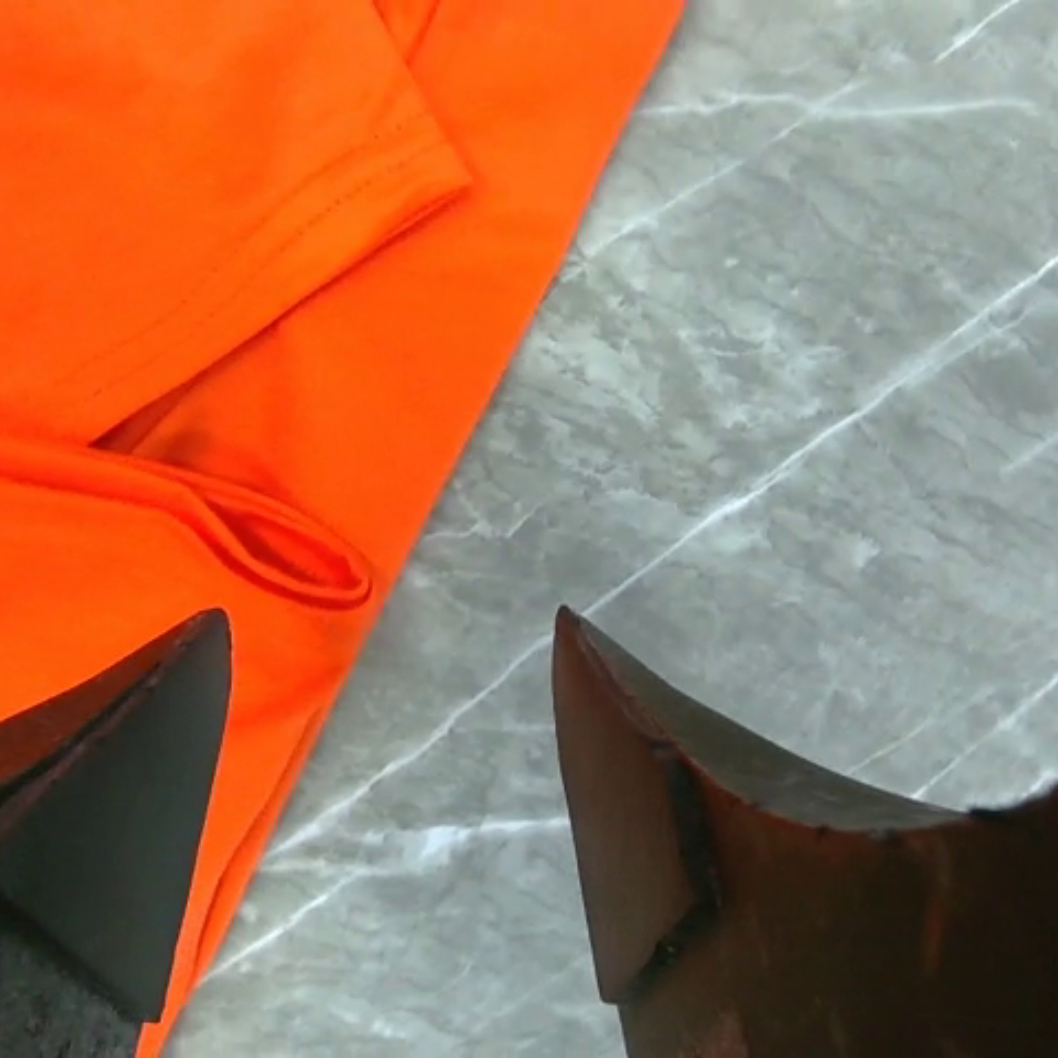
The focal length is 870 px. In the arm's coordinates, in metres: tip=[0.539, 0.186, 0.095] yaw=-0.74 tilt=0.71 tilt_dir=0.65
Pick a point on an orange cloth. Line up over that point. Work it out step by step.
Orange cloth: pixel (115, 314)
Where the gripper would land: (361, 557)
Offset right in the picture: about -0.053 m
Offset up in the picture: about 0.057 m
Picture right, in the arm's axes = (cos(yaw), sin(yaw)) = (cos(-0.74), sin(-0.74)) = (0.738, -0.674)
Picture up, in the arm's axes = (-sin(yaw), cos(yaw)) = (0.674, 0.738)
Move = offset right * picture right + offset up * picture up = -0.053 * (0.738, -0.674) + 0.057 * (0.674, 0.738) = (-0.001, 0.078) m
Target = tip + move = (0.539, 0.186) + (-0.001, 0.078) = (0.538, 0.264) m
Length of the move = sqrt((-0.001)^2 + 0.078^2) = 0.078 m
Lined up to begin with (within 0.02 m)? 0.078 >= 0.02, so no
